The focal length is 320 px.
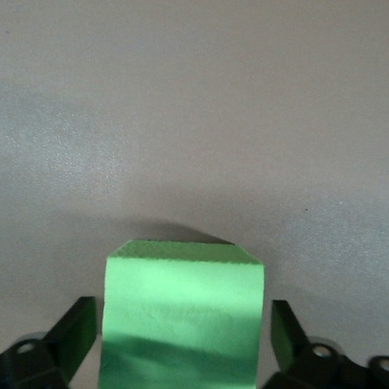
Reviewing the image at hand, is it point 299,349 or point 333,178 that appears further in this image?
point 333,178

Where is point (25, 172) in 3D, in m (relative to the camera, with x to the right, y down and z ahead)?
(-0.091, -0.012, 0.172)

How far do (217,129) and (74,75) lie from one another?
0.271ft

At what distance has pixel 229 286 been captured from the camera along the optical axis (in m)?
0.116

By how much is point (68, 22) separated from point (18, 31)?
0.086ft

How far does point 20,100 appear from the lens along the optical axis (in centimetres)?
17.0

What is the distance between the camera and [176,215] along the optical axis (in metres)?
0.175

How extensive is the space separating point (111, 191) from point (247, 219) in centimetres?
7.7

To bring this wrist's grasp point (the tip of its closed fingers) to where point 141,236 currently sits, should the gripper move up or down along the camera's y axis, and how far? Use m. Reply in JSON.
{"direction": "up", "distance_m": 0.041}

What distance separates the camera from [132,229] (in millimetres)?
175

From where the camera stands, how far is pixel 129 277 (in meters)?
0.114

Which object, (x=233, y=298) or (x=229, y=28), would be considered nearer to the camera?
(x=233, y=298)

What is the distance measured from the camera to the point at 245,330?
11.7 cm

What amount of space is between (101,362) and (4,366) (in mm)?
30

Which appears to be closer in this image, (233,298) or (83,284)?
(233,298)

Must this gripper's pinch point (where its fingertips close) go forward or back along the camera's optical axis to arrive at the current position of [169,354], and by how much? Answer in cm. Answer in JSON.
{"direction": "back", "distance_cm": 4.9}

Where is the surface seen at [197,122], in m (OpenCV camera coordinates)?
(0.002, -0.040, 0.174)

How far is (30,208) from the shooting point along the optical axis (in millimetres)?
172

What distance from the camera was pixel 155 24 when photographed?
17.2 cm

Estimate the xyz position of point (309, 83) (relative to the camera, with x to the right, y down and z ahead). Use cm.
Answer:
(6.5, -6.3, 17.6)

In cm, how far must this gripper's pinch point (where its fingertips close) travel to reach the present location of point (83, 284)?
5.9

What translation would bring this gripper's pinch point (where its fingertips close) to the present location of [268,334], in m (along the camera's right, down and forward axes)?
(0.049, 0.017, 0.016)

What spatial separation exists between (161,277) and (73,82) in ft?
0.392

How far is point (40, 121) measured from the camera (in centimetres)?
17.1

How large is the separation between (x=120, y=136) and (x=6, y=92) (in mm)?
64
